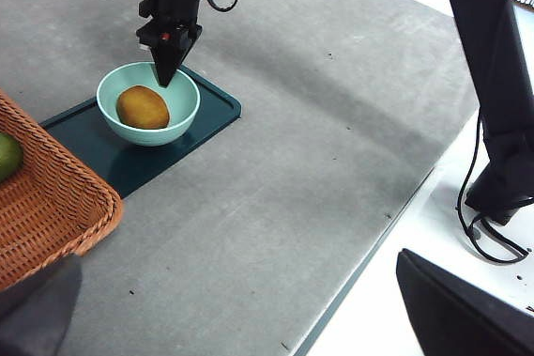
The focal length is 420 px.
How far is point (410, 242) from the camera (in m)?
0.513
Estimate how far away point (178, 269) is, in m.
0.450
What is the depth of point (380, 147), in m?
0.623
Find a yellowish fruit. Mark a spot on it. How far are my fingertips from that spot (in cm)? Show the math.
Where the fingertips would meet: at (244, 263), depth ≈ 12.3 cm
Yellowish fruit: at (143, 106), depth ≈ 53.8 cm
Ahead = object depth − fingertip depth = 53.8 − 12.3 = 41.5 cm
Right of the fingertips ≈ -12.4 cm
Down from the fingertips ≈ -9.8 cm
Distance = √(ahead² + right² + down²) = √(41.5² + (-12.4)² + (-9.8)²) = 44.4 cm
